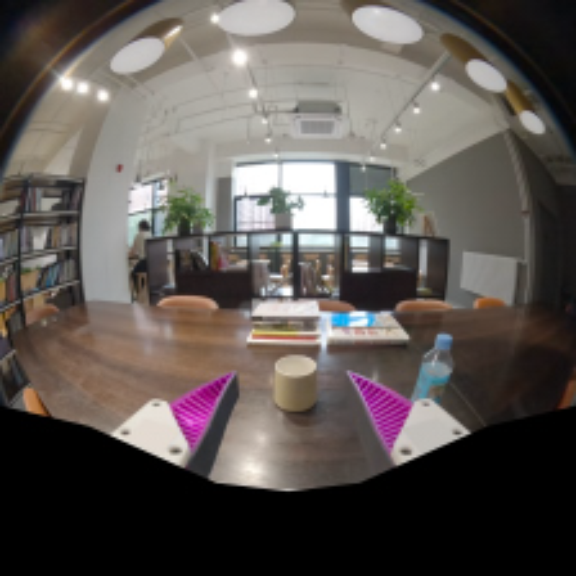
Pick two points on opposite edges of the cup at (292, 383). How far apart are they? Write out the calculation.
True size ≈ 7.8 cm
Opposite edges: (273, 383), (315, 383)
Size in the image = 315 - 273 = 42 px
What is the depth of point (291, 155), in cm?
595.2
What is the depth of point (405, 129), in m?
3.97
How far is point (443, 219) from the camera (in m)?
4.09
